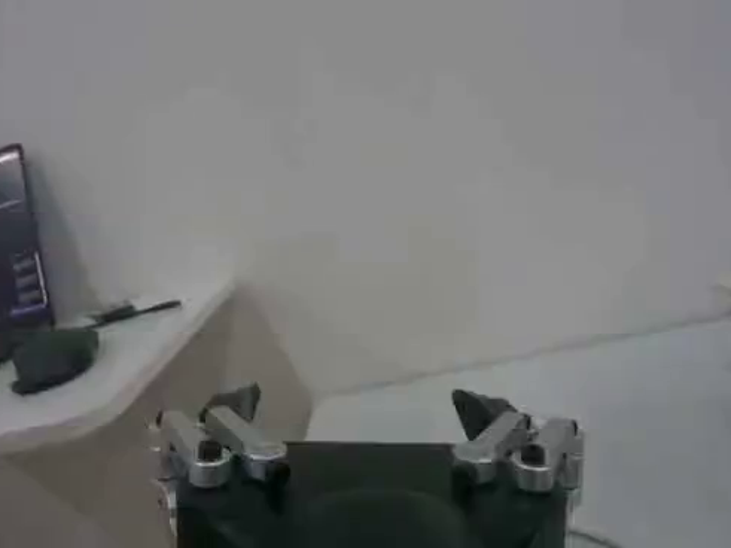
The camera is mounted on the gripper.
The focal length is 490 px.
- camera range to the surface at (228, 139): 60.8 centimetres
- straight-line distance the surface at (685, 151) to the surface at (311, 331): 50.4 centimetres
- camera depth of the surface at (261, 136): 60.6 centimetres
- lens-to-surface at (87, 155) distance: 62.1 centimetres
- the surface at (646, 373) range from camera: 56.6 centimetres
